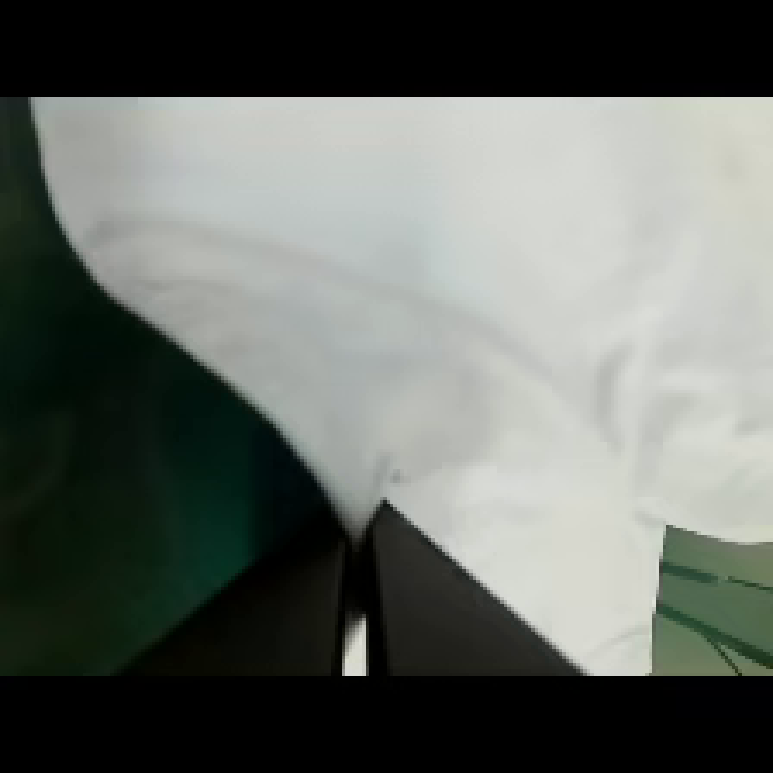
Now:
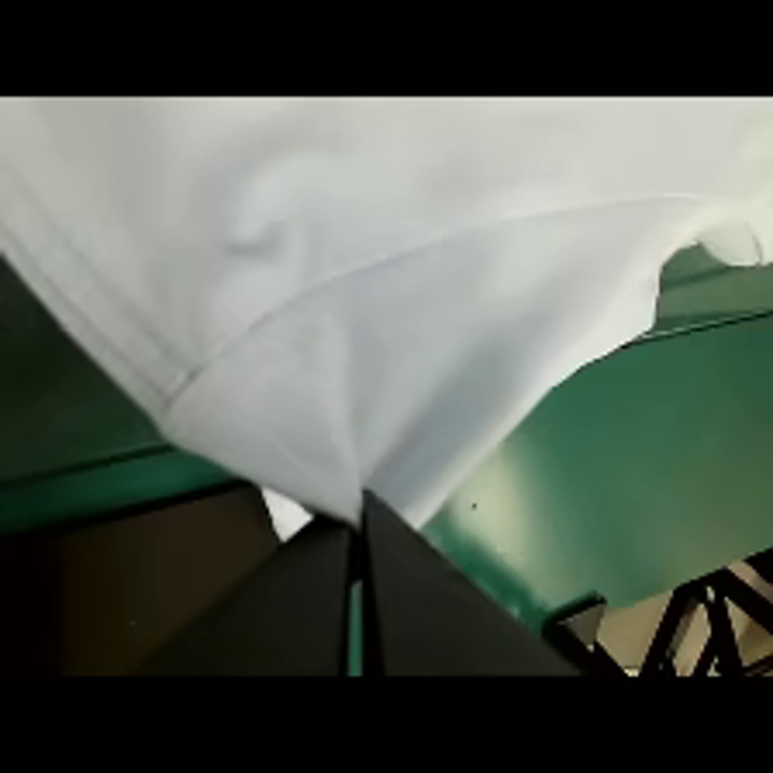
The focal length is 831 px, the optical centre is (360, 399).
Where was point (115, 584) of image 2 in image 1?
out of view
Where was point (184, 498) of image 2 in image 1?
out of view
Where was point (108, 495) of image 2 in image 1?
out of view
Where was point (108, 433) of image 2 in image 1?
out of view
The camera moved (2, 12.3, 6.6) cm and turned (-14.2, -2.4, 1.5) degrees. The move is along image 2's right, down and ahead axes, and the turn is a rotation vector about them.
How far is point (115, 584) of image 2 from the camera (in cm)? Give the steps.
Same point in image 1: out of view, so can't triangulate
Depth by eye ≈ 28.6 cm
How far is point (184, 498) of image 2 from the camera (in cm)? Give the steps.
Same point in image 1: out of view, so can't triangulate
Depth by eye ≈ 28.8 cm
